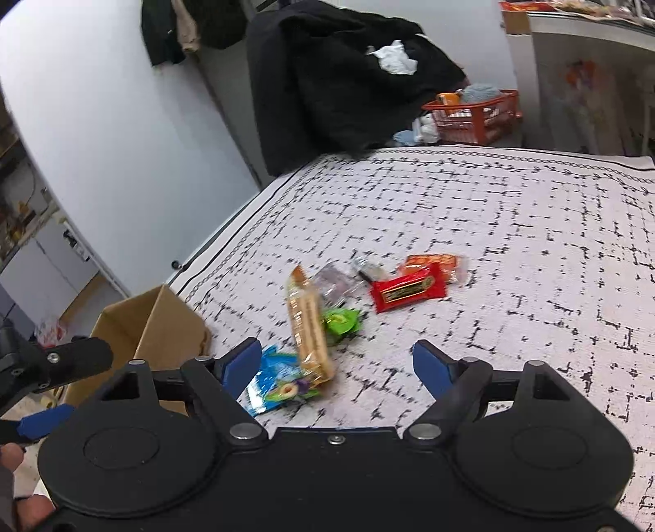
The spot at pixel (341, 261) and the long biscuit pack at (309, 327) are 0.139 m apart.
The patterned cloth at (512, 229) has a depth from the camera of 0.286 m.
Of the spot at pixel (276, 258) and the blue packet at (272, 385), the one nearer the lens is the blue packet at (272, 385).
